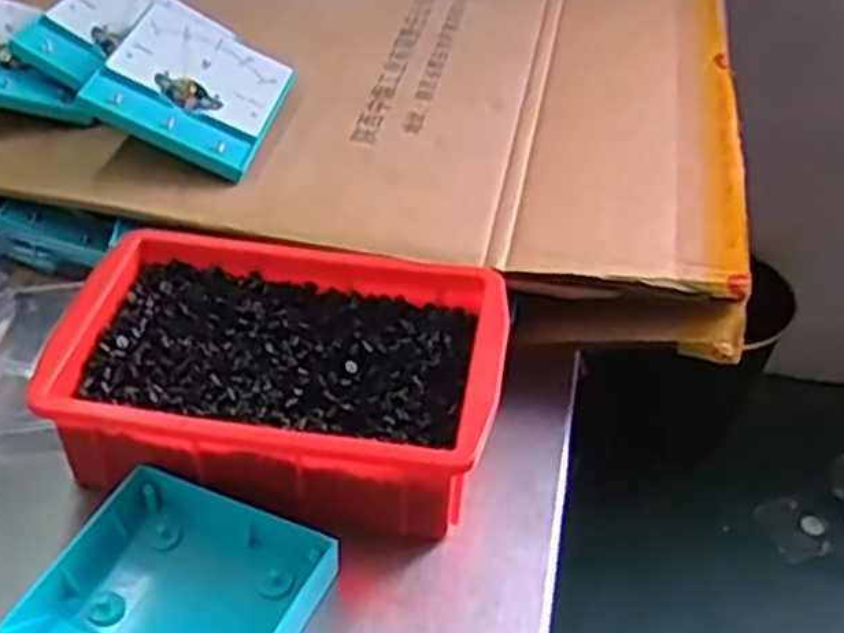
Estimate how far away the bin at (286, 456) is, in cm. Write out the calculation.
Edge pixels: (40, 356), (496, 414)
Actual span: about 22.5 cm
Span in pixels = sqrt((496 - 40)^2 + (414 - 356)^2) = 460 px
Focal length: about 990 px
Distance from the camera = focal length * actual span / span in pixels = 990 * 22.5 / 460 = 48.4 cm
